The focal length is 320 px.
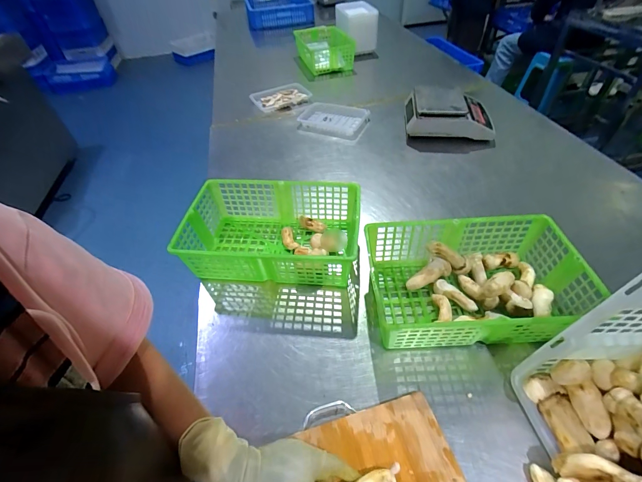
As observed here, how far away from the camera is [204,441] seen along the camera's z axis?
322mm

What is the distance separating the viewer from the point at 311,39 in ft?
4.773

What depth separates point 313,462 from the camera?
0.344 m

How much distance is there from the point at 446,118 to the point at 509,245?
461mm

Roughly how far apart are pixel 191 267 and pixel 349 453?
40.6cm

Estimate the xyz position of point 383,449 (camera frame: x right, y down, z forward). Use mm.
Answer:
(82, 274, 414)

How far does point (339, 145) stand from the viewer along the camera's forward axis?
94.6cm

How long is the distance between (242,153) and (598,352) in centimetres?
89.4

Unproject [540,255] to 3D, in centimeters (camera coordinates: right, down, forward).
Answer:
(41.0, 2.8, 58.8)

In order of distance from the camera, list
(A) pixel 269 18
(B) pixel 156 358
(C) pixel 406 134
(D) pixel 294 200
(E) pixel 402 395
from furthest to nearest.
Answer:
(A) pixel 269 18, (C) pixel 406 134, (D) pixel 294 200, (E) pixel 402 395, (B) pixel 156 358

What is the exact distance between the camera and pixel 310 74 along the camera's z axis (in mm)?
1335

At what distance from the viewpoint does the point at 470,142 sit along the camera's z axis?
942mm

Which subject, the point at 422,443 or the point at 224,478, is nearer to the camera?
the point at 224,478

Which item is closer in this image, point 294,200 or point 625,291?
point 625,291

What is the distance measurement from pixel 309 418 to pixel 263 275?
0.261 m

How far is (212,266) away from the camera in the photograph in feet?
1.942

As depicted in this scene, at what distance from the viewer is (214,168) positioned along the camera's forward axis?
96.3cm

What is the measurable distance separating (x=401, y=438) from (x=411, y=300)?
230 mm

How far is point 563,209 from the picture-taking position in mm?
1017

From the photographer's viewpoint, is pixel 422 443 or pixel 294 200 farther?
pixel 294 200

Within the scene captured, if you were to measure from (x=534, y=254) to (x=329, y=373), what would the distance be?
0.446 meters

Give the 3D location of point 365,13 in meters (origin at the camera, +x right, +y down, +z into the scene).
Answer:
(0.222, -1.129, 1.564)

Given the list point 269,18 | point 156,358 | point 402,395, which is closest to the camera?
point 156,358
